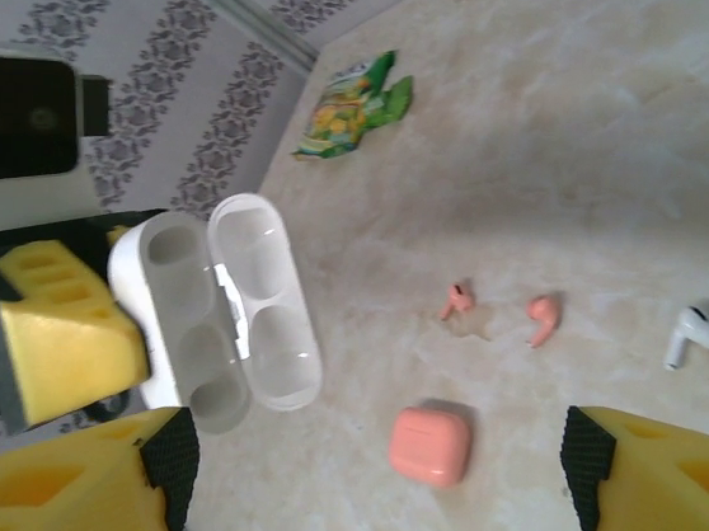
Prompt: I want a half-size crop that excludes the part of the white charging case at 214,314. Which half do I discard, right or left?
Response: Left

Prompt: Moving the white charging case at 214,314 the greatest distance sideways to touch a side border, which border, right or left, would it touch?
Response: Right

